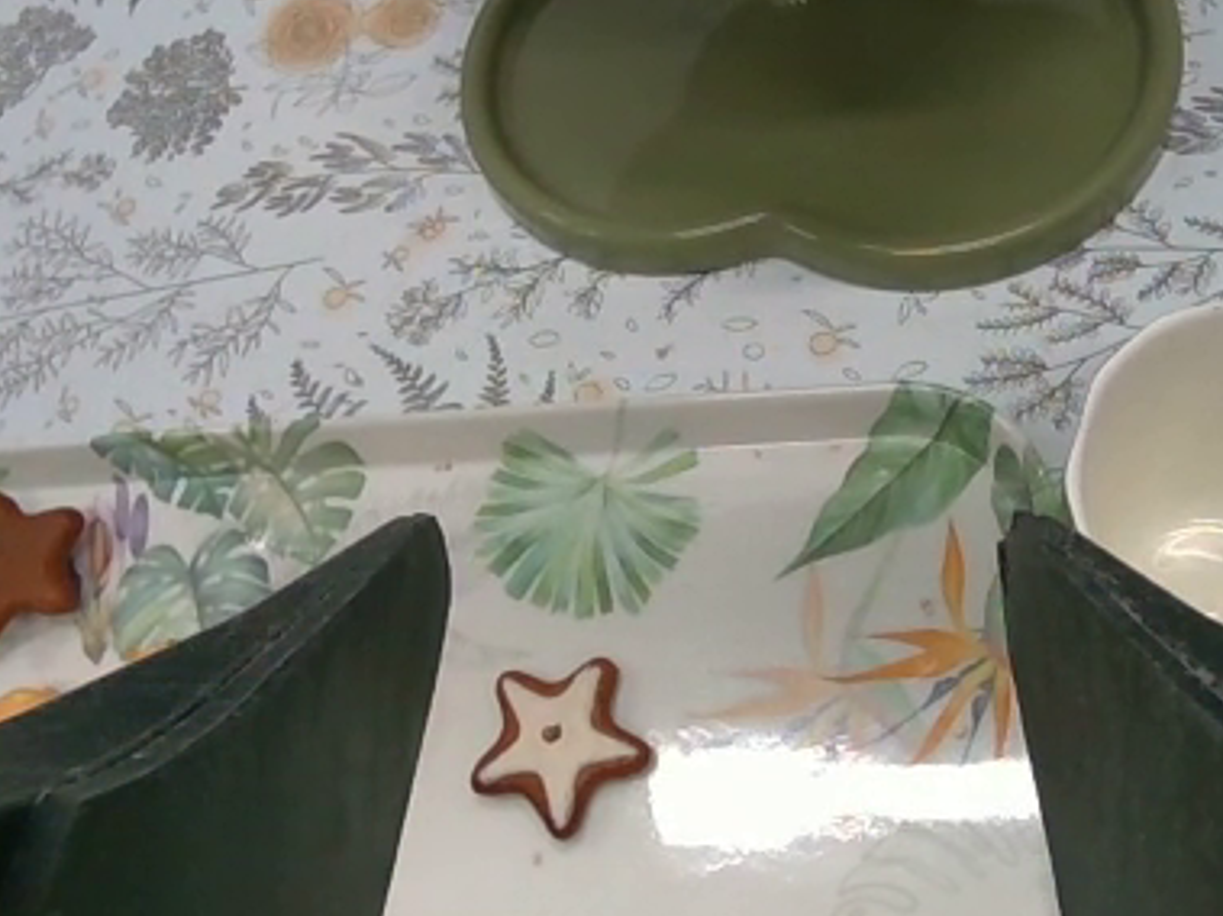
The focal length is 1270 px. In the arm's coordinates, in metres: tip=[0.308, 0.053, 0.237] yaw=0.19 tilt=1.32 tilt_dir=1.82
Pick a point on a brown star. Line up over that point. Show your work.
Brown star: pixel (11, 562)
Spot straight below the gripper: (896, 793)
Gap right in the picture ≈ -0.279 m
Gap up in the picture ≈ 0.074 m
Picture right, in the arm's axes = (cos(yaw), sin(yaw)) = (cos(0.19), sin(0.19)) = (0.982, 0.189)
Picture up, in the arm's axes = (-sin(yaw), cos(yaw)) = (-0.189, 0.982)
Move = gap right · picture right + gap up · picture up = -0.279 · (0.982, 0.189) + 0.074 · (-0.189, 0.982) = (-0.288, 0.020) m
New position = tip + move = (0.308, 0.053) + (-0.288, 0.020) = (0.020, 0.073) m
Distance to move = √((-0.288)² + 0.020²) = 0.289 m
Lined up before the move (within 0.02 m)? 0.289 ≥ 0.02, so no
